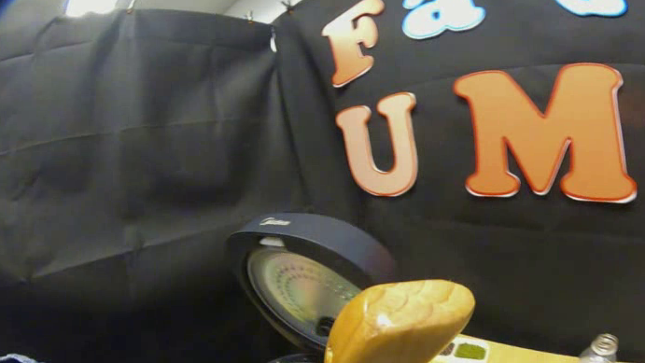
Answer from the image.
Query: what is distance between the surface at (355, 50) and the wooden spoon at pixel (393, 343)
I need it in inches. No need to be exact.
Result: 36
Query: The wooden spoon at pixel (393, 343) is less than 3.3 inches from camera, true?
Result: Yes
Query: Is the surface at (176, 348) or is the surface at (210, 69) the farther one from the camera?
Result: surface at (210, 69)
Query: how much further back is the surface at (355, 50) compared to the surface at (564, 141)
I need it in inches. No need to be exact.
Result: 16
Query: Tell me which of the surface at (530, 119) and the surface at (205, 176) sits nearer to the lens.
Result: surface at (530, 119)
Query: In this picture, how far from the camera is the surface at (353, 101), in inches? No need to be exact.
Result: 33
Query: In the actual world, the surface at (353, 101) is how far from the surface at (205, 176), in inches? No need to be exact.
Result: 21
